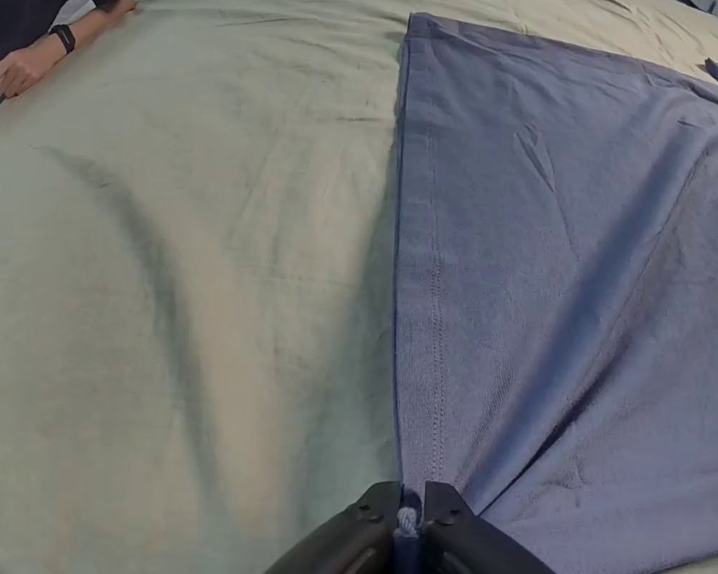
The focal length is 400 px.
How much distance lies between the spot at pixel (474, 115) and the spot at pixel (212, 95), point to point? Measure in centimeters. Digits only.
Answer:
21.5
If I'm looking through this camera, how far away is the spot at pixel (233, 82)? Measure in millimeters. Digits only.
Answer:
320
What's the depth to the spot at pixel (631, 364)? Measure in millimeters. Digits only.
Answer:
166
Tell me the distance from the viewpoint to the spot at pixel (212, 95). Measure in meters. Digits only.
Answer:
0.310
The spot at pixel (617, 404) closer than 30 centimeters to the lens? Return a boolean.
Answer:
True
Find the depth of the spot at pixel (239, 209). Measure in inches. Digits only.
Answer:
9.2
